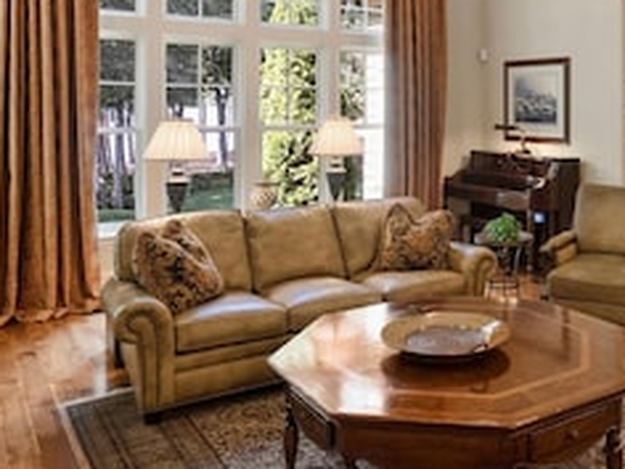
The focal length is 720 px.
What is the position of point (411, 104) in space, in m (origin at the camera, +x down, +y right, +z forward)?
(-1.19, 0.92, 6.47)

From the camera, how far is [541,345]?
2.81 metres

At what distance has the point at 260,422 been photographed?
11.8 ft

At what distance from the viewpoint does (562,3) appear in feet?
19.3

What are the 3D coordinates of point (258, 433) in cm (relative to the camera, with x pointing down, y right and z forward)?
(83, -18, 350)

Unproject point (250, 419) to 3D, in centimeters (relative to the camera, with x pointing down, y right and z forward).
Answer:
(81, -22, 365)

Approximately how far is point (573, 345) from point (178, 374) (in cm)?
185

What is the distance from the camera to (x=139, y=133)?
5.95 m

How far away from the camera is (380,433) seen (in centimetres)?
238

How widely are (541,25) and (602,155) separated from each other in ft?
4.59

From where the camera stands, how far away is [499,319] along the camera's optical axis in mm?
3128

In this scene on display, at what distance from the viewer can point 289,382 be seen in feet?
9.07

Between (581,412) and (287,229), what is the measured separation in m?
2.46

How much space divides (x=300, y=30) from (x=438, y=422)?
4610 mm

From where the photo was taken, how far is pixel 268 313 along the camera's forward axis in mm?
3856

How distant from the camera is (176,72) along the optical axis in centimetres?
601

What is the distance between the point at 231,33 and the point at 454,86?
7.16 ft
